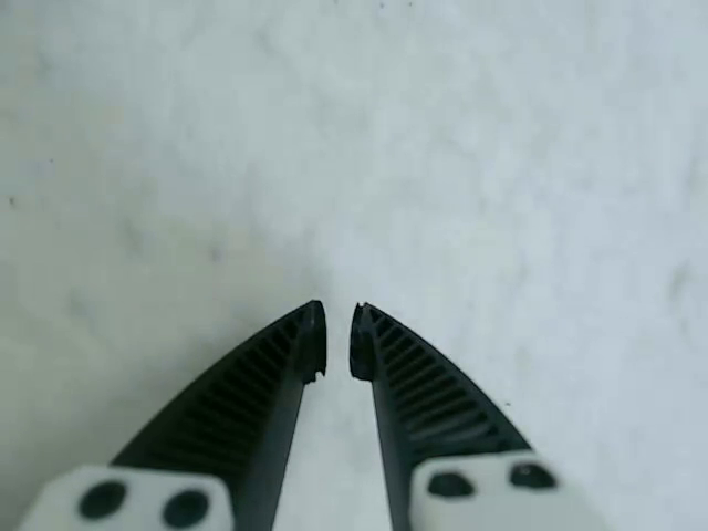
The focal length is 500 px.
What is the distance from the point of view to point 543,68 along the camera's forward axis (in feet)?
0.582

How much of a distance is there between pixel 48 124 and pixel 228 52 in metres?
0.056

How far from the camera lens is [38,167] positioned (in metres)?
0.141

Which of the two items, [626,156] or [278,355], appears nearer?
[278,355]

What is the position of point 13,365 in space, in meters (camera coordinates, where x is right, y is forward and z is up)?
(-0.096, 0.136, -0.027)

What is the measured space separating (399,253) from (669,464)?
0.437 ft

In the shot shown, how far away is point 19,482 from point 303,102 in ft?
0.445

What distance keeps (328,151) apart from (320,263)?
0.036 metres

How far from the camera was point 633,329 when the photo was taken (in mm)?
185

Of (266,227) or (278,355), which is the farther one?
(266,227)

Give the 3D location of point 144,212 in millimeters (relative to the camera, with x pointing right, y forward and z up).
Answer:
(-65, 147, 16)

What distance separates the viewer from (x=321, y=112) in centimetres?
16.1

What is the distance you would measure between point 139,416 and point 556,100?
171mm

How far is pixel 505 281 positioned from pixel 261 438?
0.363 feet

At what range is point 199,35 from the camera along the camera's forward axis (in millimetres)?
153

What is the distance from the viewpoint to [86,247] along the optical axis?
5.61 inches

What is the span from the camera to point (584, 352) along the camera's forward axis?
181mm

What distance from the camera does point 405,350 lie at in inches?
4.44

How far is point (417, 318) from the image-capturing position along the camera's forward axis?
0.544ft

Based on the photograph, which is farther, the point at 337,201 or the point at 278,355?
the point at 337,201

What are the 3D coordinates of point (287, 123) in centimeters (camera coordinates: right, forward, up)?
(-2.5, 15.8, 4.5)
